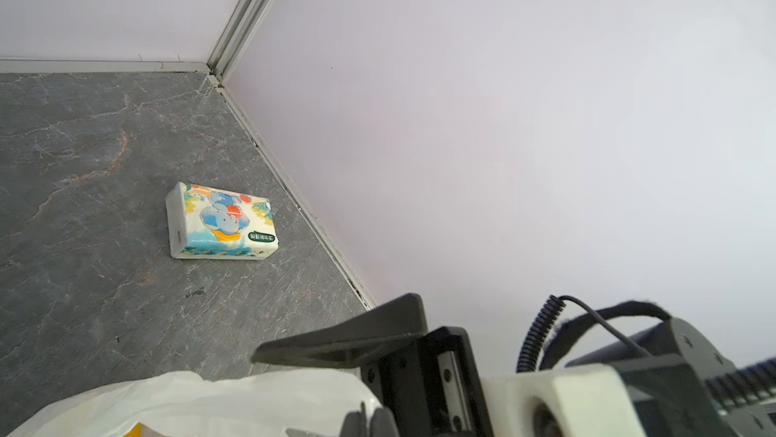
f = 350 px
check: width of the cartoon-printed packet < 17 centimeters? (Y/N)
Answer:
Y
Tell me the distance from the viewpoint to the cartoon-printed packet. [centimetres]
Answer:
The cartoon-printed packet has a depth from the camera of 48.1 centimeters.
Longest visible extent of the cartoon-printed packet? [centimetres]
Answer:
A ruler laid along the cartoon-printed packet would read about 14.3 centimeters.
